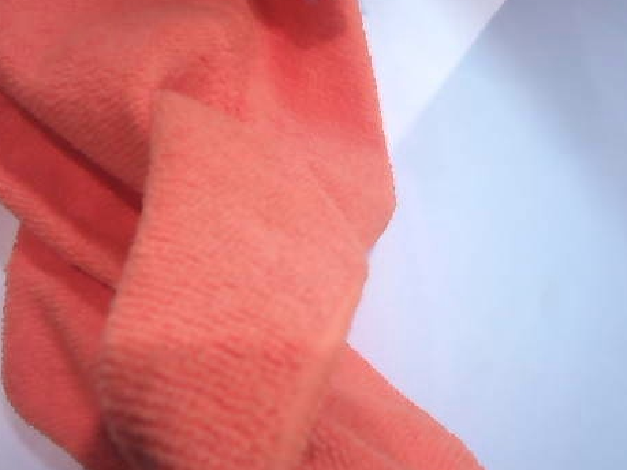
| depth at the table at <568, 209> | 27.0 centimetres |
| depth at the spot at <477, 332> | 24.7 centimetres |
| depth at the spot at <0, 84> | 17.4 centimetres |
